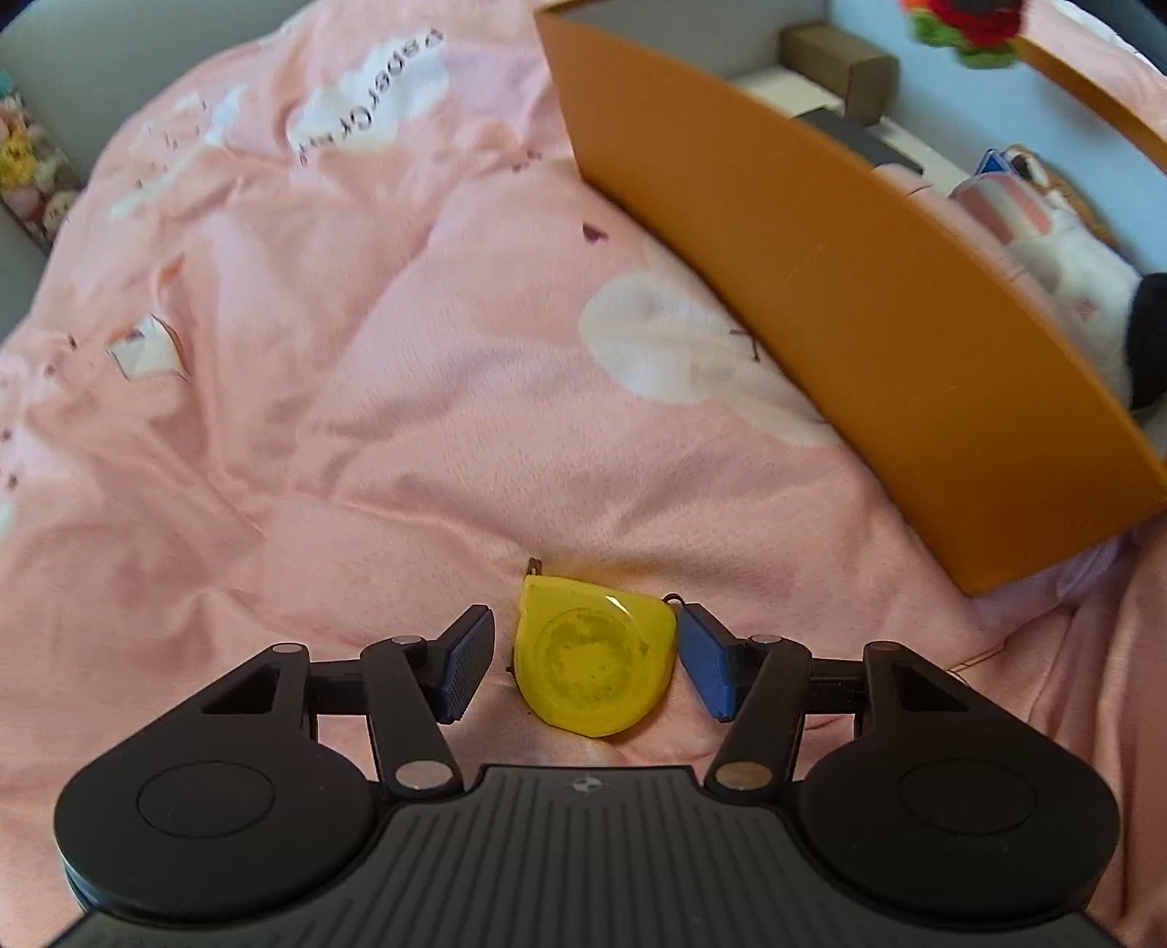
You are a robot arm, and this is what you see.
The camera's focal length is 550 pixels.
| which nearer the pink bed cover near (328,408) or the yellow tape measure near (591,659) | the yellow tape measure |
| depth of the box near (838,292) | 149 mm |
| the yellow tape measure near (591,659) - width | 53 mm |
